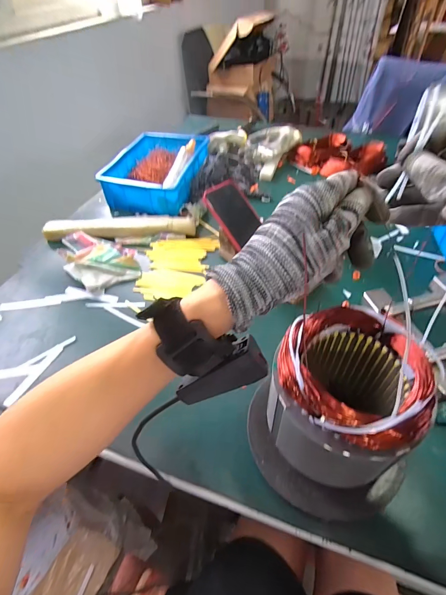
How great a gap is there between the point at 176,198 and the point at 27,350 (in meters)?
0.44

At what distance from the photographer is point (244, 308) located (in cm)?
20.2

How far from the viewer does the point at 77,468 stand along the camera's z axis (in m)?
0.24

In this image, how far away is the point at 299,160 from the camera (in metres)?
0.96

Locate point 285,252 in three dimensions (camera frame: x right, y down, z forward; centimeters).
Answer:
(3.9, -2.8, 20.6)

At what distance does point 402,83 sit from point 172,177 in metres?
0.78

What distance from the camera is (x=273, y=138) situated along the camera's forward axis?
931 mm

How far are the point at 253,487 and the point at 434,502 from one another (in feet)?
0.69

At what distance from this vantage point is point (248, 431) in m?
0.43

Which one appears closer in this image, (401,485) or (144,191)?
(401,485)

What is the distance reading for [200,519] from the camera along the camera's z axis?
964mm

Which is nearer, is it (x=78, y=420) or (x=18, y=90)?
(x=78, y=420)

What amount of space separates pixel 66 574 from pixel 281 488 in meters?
0.58

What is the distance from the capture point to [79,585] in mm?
624

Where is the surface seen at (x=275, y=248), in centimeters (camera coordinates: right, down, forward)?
(3.3, -3.1, 20.7)

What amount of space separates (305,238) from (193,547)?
41.79 inches

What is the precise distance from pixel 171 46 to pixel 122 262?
4.537 feet

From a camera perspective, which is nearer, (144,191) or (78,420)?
(78,420)

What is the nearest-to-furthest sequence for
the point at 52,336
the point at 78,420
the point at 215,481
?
the point at 78,420
the point at 215,481
the point at 52,336

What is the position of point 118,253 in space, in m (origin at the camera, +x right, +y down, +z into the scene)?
(-0.208, -0.087, 0.653)

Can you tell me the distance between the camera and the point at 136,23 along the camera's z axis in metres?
1.35

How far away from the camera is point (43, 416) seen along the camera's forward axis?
0.693 feet

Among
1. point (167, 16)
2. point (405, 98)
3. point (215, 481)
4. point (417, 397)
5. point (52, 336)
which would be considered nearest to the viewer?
point (417, 397)
